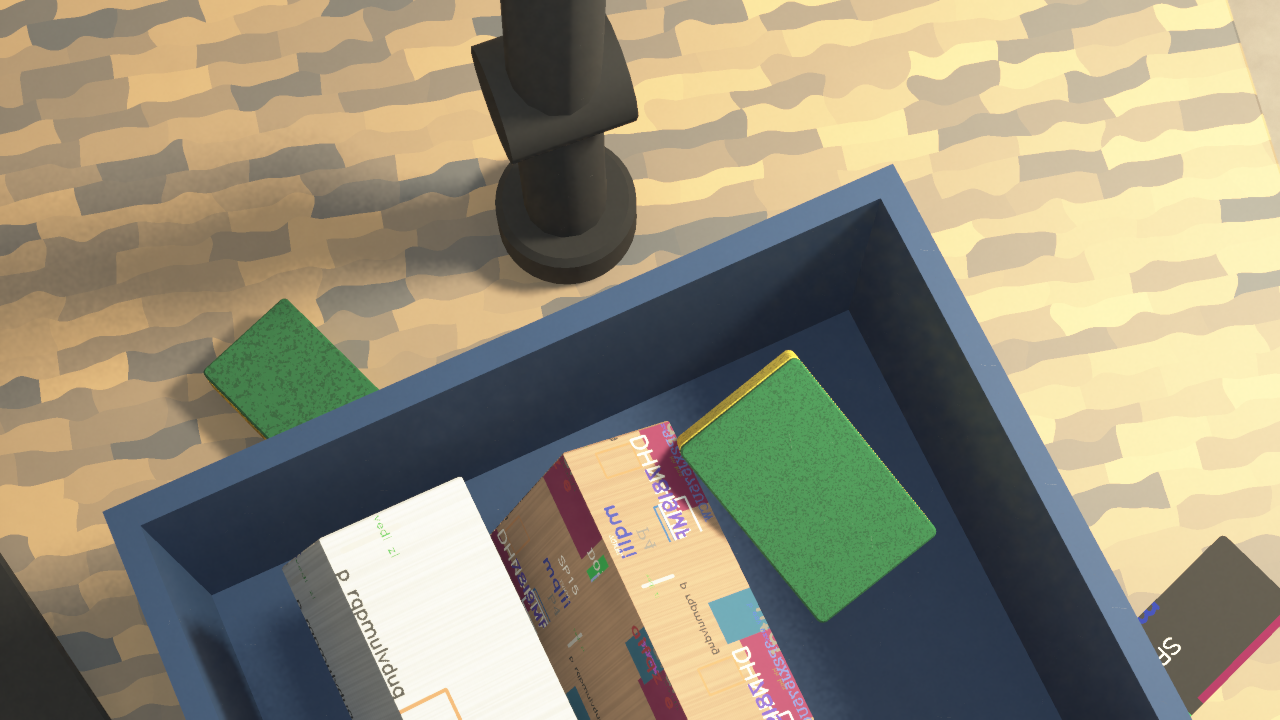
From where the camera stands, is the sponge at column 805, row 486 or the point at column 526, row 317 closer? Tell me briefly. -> Should be the sponge at column 805, row 486.
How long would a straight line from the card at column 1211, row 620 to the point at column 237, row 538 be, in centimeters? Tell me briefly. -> Just about 50.4 cm.
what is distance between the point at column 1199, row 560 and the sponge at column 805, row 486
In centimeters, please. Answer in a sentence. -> My estimate is 27.1 cm.
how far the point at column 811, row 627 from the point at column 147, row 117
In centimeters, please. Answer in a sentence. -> That's roughly 46.8 cm.
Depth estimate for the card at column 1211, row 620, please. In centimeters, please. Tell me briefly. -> About 112.5 cm.
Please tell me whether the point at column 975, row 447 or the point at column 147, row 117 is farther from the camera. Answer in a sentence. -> That's the point at column 147, row 117.
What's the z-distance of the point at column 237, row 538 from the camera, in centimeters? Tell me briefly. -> Around 105.4 cm.
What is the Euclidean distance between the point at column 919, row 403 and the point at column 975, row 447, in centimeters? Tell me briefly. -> Around 7.4 cm, point to point.
